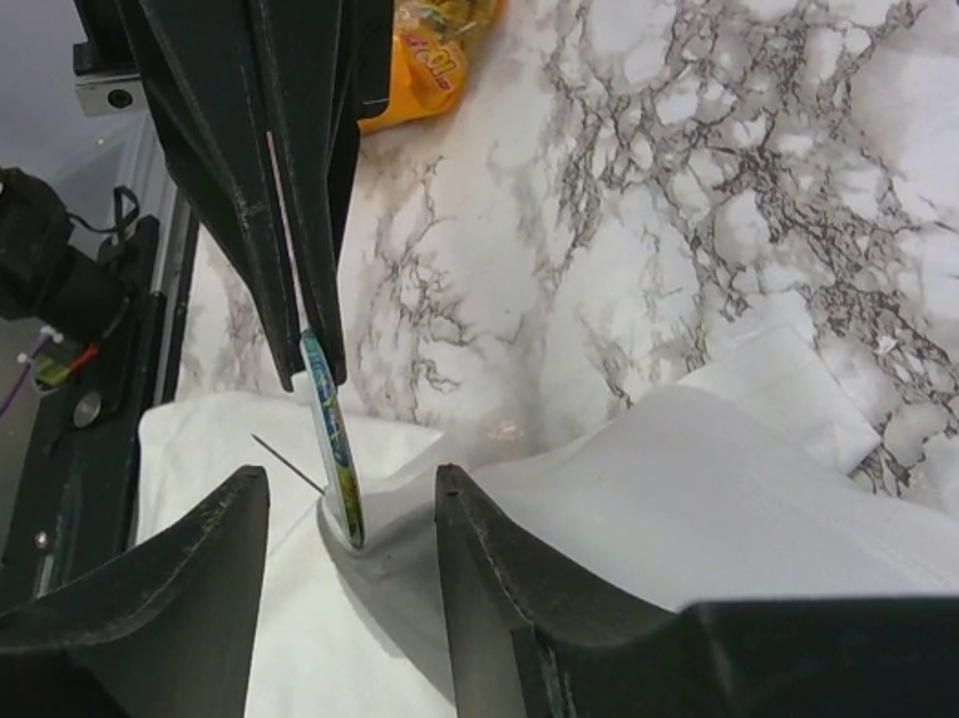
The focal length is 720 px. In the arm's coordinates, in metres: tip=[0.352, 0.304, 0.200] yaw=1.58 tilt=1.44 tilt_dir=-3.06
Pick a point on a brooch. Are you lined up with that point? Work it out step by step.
Brooch: pixel (333, 435)
Going straight down, the gripper lands at: (593, 644)
Gap right in the image ≈ 0.009 m, ignoring height (the point only appears left of the landing spot because of the viewpoint)
Gap up in the image ≈ -0.001 m
Image right, in the arm's axes = (cos(yaw), sin(yaw)) = (cos(1.58), sin(1.58)) = (-0.009, 1.000)
Image up, in the arm's axes = (-sin(yaw), cos(yaw)) = (-1.000, -0.009)
Move = gap right × image right + gap up × image up = 0.009 × (-0.009, 1.000) + (-0.001) × (-1.000, -0.009) = (0.001, 0.009) m
Goal = tip + move = (0.352, 0.304) + (0.001, 0.009) = (0.353, 0.313) m
Distance to move = √(0.001² + 0.009²) = 0.009 m
Lined up (within 0.02 m)? 0.009 < 0.02, so yes
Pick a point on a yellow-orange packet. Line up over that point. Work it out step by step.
Yellow-orange packet: pixel (439, 28)
Going straight down, the gripper lands at: (593, 644)
Gap right in the image ≈ -0.027 m
Gap up in the image ≈ 0.381 m
Image right, in the arm's axes = (cos(yaw), sin(yaw)) = (cos(1.58), sin(1.58)) = (-0.009, 1.000)
Image up, in the arm's axes = (-sin(yaw), cos(yaw)) = (-1.000, -0.009)
Move = gap right × image right + gap up × image up = -0.027 × (-0.009, 1.000) + 0.381 × (-1.000, -0.009) = (-0.381, -0.030) m
Goal = tip + move = (0.352, 0.304) + (-0.381, -0.030) = (-0.029, 0.274) m
Distance to move = √((-0.381)² + (-0.030)²) = 0.382 m
Lined up before moving (within 0.02 m)? 0.382 ≥ 0.02, so no
